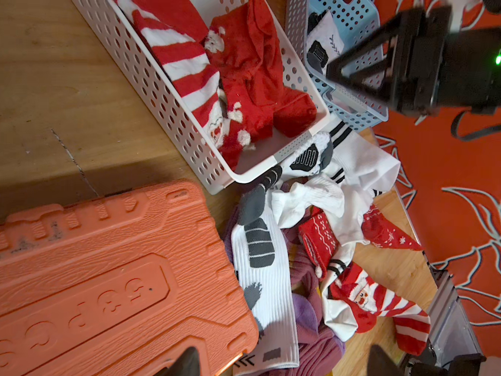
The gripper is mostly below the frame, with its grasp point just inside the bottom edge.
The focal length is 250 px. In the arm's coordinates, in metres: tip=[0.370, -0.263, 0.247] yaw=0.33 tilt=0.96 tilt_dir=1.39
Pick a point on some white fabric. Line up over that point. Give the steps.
White fabric: at (321, 193)
Spot straight below the gripper: (176, 328)
Offset right in the picture ≈ 0.187 m
Offset up in the picture ≈ 0.170 m
Picture right, in the arm's axes = (cos(yaw), sin(yaw)) = (cos(0.33), sin(0.33)) = (0.946, 0.324)
Picture up, in the arm's axes = (-sin(yaw), cos(yaw)) = (-0.324, 0.946)
Move = offset right × picture right + offset up × picture up = 0.187 × (0.946, 0.324) + 0.170 × (-0.324, 0.946) = (0.122, 0.221) m
Target = tip + move = (0.370, -0.263) + (0.122, 0.221) = (0.492, -0.042) m
Length of the move = √(0.122² + 0.221²) = 0.252 m
Lined up already (within 0.02 m)? 0.252 ≥ 0.02, so no
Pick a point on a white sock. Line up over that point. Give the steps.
White sock: at (256, 239)
Spot straight below the gripper: (176, 328)
Offset right in the picture ≈ 0.086 m
Offset up in the picture ≈ 0.092 m
Picture right, in the arm's axes = (cos(yaw), sin(yaw)) = (cos(0.33), sin(0.33)) = (0.946, 0.324)
Picture up, in the arm's axes = (-sin(yaw), cos(yaw)) = (-0.324, 0.946)
Move = offset right × picture right + offset up × picture up = 0.086 × (0.946, 0.324) + 0.092 × (-0.324, 0.946) = (0.052, 0.115) m
Target = tip + move = (0.370, -0.263) + (0.052, 0.115) = (0.422, -0.148) m
Length of the move = √(0.052² + 0.115²) = 0.126 m
Lined up already (within 0.02 m)? 0.126 ≥ 0.02, so no
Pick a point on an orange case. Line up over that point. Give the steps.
Orange case: at (68, 300)
Spot straight below the gripper: (176, 328)
Offset right in the picture ≈ -0.080 m
Offset up in the picture ≈ 0.022 m
Picture right, in the arm's axes = (cos(yaw), sin(yaw)) = (cos(0.33), sin(0.33)) = (0.946, 0.324)
Picture up, in the arm's axes = (-sin(yaw), cos(yaw)) = (-0.324, 0.946)
Move = offset right × picture right + offset up × picture up = -0.080 × (0.946, 0.324) + 0.022 × (-0.324, 0.946) = (-0.083, -0.005) m
Target = tip + move = (0.370, -0.263) + (-0.083, -0.005) = (0.287, -0.268) m
Length of the move = √((-0.083)² + (-0.005)²) = 0.083 m
Lined up already (within 0.02 m)? 0.083 ≥ 0.02, so no
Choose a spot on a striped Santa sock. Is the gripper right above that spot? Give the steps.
Striped Santa sock: at (356, 287)
Spot straight below the gripper: (176, 328)
Offset right in the picture ≈ 0.282 m
Offset up in the picture ≈ 0.045 m
Picture right, in the arm's axes = (cos(yaw), sin(yaw)) = (cos(0.33), sin(0.33)) = (0.946, 0.324)
Picture up, in the arm's axes = (-sin(yaw), cos(yaw)) = (-0.324, 0.946)
Move = offset right × picture right + offset up × picture up = 0.282 × (0.946, 0.324) + 0.045 × (-0.324, 0.946) = (0.252, 0.134) m
Target = tip + move = (0.370, -0.263) + (0.252, 0.134) = (0.622, -0.129) m
Length of the move = √(0.252² + 0.134²) = 0.285 m
Lined up (within 0.02 m)? 0.285 ≥ 0.02, so no
